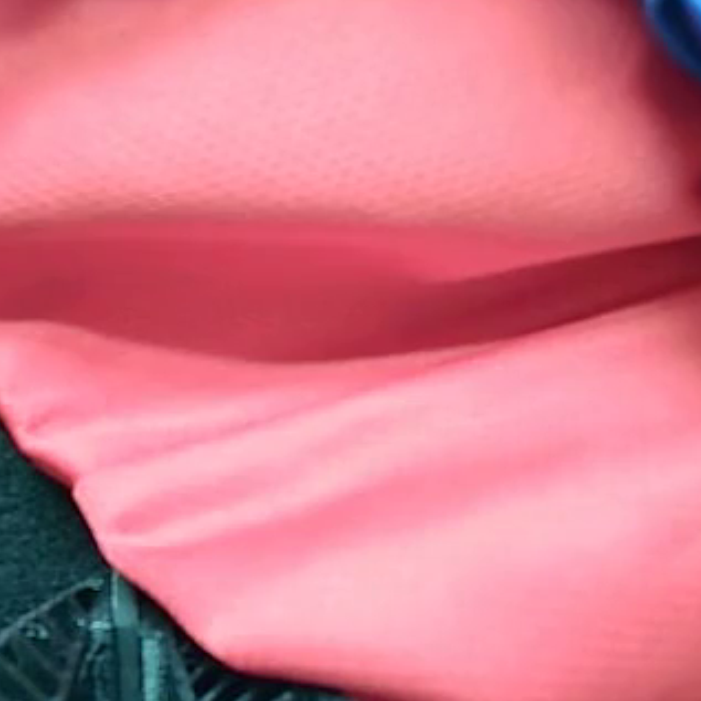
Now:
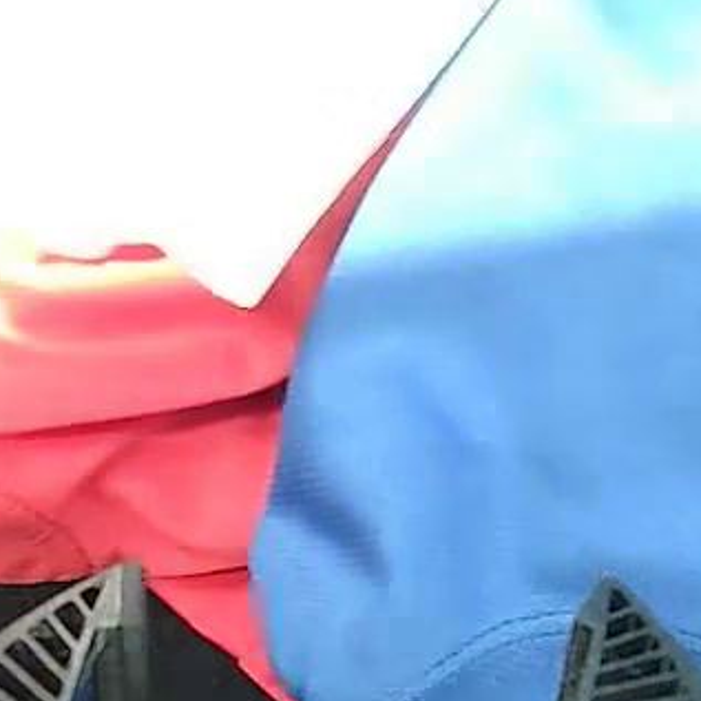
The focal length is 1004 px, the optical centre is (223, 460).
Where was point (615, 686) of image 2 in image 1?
on the gripper
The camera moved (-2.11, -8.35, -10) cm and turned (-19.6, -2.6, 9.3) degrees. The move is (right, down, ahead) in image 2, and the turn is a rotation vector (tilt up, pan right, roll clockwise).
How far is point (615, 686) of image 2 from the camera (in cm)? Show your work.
Same point in image 1: it moves with the camera, so can't triangulate
Depth by eye ≈ 10.6 cm
